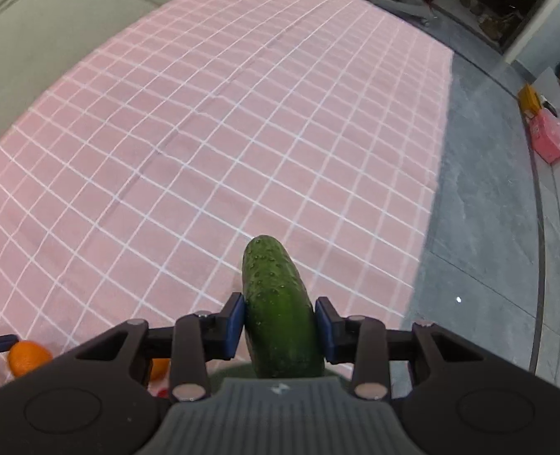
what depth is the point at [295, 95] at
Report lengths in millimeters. 428
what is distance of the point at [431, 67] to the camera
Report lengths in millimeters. 572
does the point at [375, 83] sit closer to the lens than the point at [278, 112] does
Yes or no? no
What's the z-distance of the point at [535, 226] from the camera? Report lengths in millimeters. 1050
